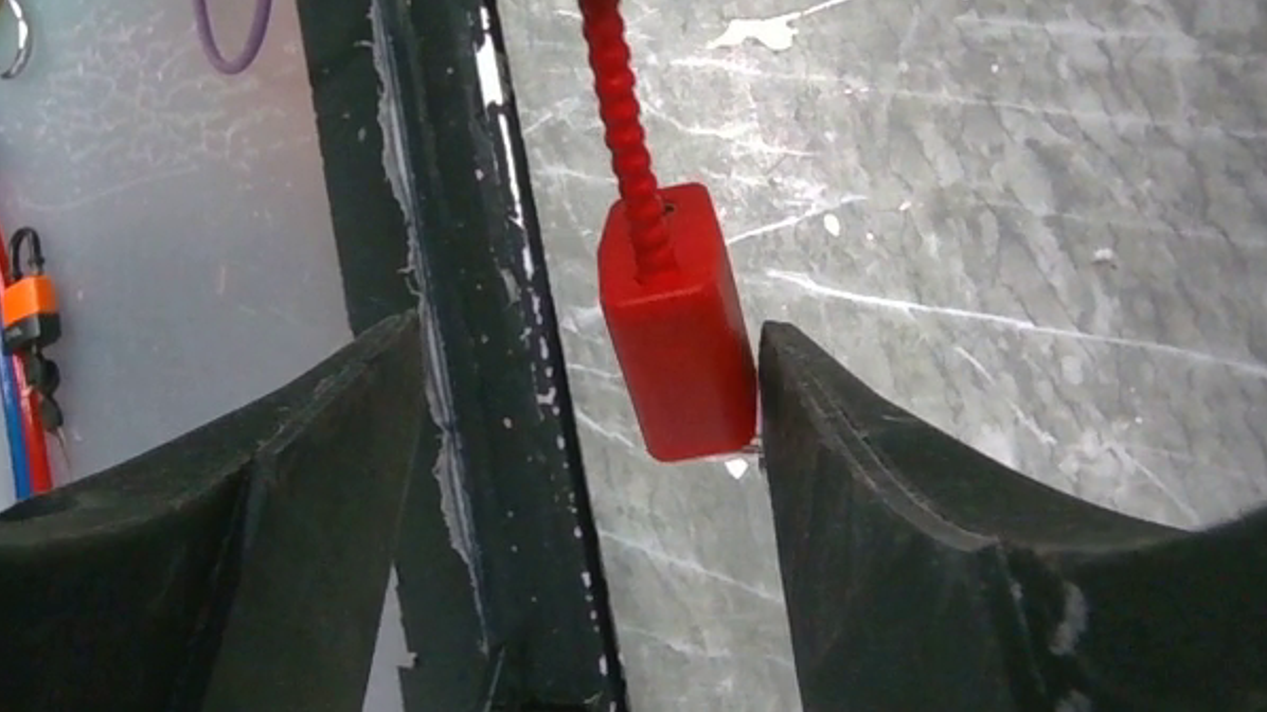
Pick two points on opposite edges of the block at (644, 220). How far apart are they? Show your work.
True size: about 1.7 cm
Endpoints: (602, 231), (713, 203)
Size in pixels = sqrt((713 - 602)^2 + (231 - 203)^2) = 114 px
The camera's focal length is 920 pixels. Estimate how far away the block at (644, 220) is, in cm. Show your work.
Distance = focal length * true size / size in pixels = 920 * 1.7 / 114 = 13.7 cm
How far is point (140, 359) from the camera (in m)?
0.569
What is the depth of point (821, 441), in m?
0.097
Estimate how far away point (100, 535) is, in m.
0.063
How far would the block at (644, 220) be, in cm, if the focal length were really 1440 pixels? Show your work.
Distance = focal length * true size / size in pixels = 1440 * 1.7 / 114 = 21.5 cm
